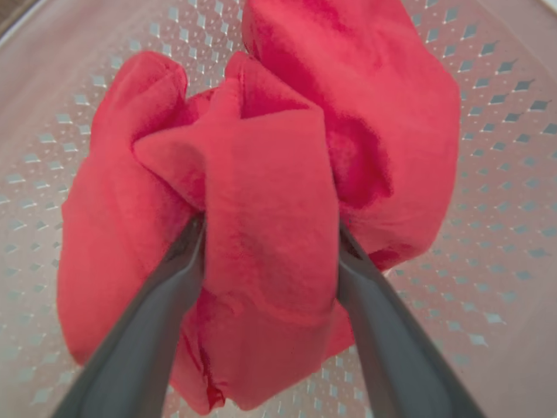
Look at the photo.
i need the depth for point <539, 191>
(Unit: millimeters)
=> 140
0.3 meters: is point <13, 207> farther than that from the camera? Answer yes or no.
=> No
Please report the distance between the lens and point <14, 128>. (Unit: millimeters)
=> 116
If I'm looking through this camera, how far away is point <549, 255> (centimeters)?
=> 12.3
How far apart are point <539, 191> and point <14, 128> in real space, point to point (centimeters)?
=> 24.8
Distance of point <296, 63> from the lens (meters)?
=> 0.105
